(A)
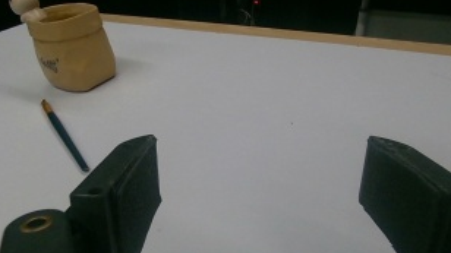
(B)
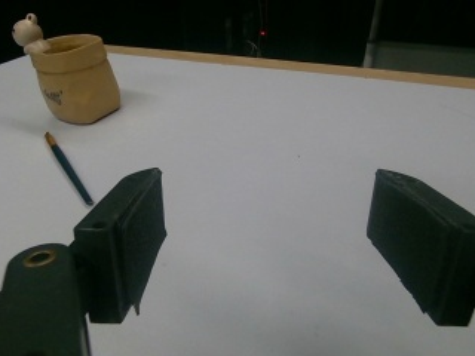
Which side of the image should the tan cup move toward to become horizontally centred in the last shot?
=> Right
